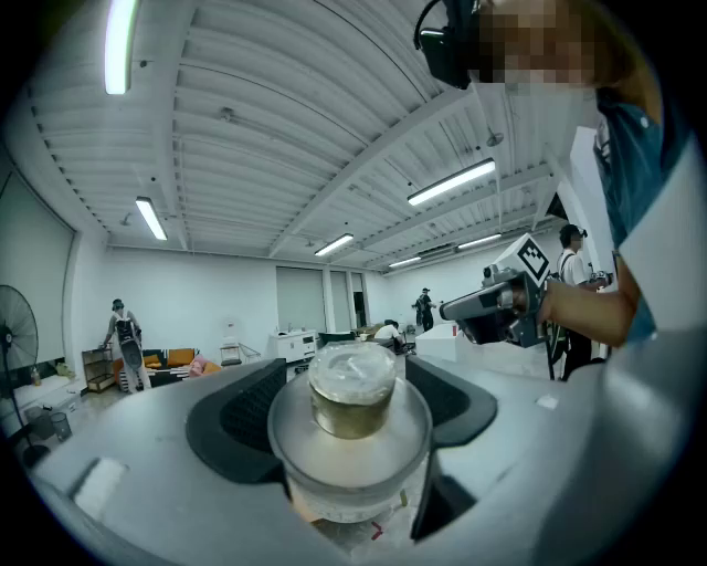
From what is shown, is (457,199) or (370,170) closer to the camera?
(370,170)

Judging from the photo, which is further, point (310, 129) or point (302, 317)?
point (302, 317)

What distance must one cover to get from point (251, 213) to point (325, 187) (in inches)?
54.20

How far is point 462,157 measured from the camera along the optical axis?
168.0cm

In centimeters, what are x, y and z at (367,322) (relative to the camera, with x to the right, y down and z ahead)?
(56.8, 153.2, 623.4)

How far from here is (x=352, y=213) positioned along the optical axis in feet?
9.812

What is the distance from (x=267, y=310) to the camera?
3921mm

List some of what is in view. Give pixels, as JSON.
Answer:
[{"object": "container", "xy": [351, 416]}]

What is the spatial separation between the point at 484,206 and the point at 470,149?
1997 mm

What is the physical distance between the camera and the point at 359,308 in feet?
20.480

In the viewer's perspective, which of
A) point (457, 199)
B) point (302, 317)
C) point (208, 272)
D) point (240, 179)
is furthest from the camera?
point (302, 317)

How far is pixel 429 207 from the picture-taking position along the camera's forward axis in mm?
2972

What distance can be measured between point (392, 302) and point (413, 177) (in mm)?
5814

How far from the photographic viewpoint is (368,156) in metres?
1.539

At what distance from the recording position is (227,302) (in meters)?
3.279

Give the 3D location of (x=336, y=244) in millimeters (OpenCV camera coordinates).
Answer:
(-327, -762, 3346)

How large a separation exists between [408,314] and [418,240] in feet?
11.005

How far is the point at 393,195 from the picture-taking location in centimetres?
252.9
